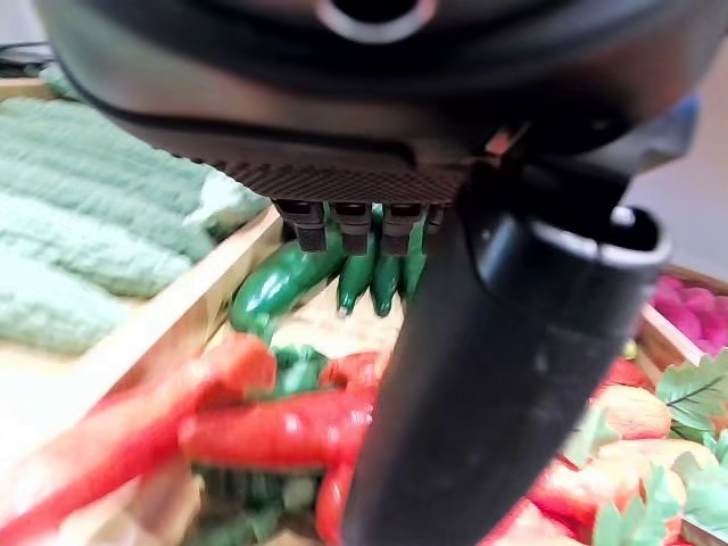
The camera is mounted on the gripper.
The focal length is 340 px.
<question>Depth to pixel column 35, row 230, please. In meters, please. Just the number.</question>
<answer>0.200</answer>
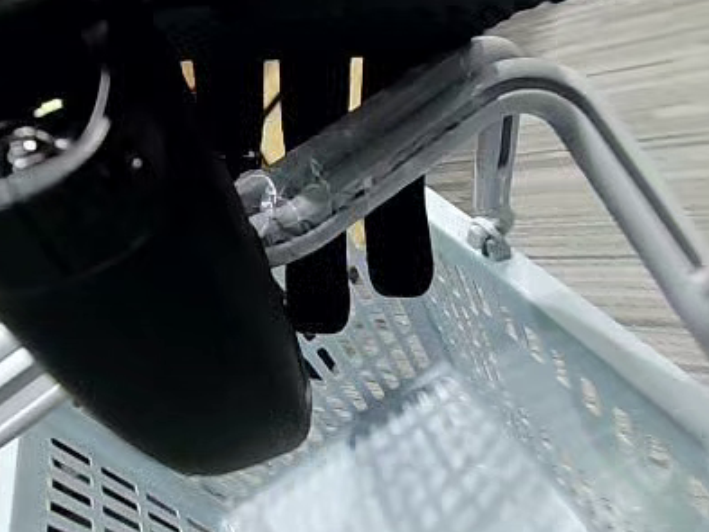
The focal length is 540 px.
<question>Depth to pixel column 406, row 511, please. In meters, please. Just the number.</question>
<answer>0.376</answer>
